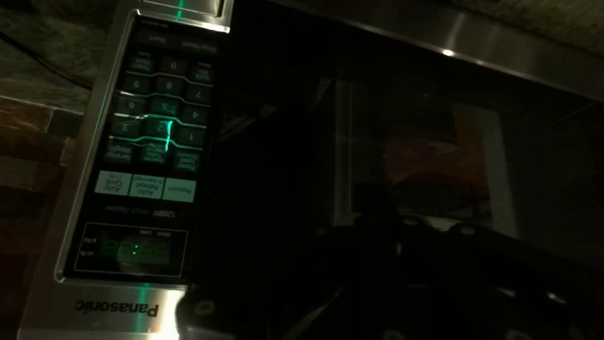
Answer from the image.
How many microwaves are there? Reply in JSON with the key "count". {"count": 1}
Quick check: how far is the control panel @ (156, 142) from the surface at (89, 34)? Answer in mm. Best guess: 254 millimeters.
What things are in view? A Panasonic microwave with a keypad, a display and a dark glossy door is in view, with a dark gripper in front of it, a stone-like surface and a thin cable.
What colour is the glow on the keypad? The glow on the keypad is green.
